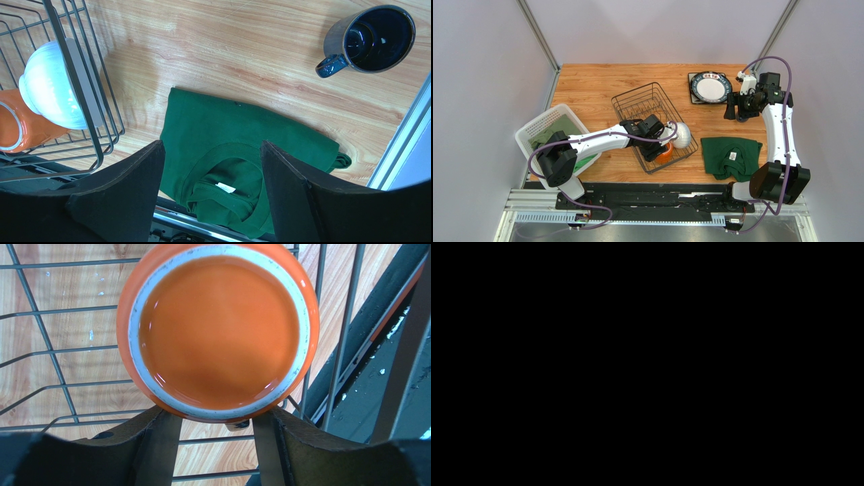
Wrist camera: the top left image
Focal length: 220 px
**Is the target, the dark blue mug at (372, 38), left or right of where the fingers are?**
Right

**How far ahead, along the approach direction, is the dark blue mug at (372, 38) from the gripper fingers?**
Around 16.3 cm

